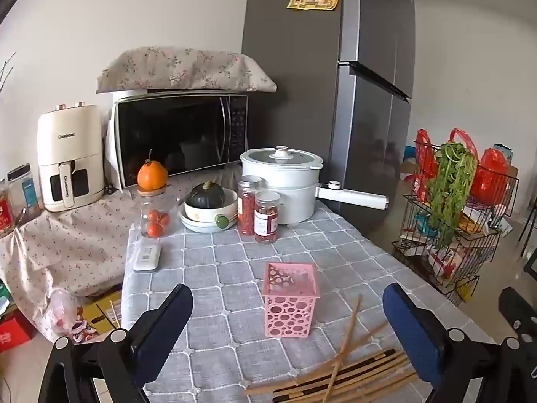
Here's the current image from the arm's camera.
Operator: Suppose someone rolled the green squash at <207, 195> directly at the wooden chopstick at <357, 301>. Would it head toward the left or right of the photo?
Robot: Right
Operator: Nudge the green squash at <207, 195> a little rightward in the picture: are the wooden chopstick at <357, 301> and the green squash at <207, 195> then closer together or further apart?
Robot: Closer together
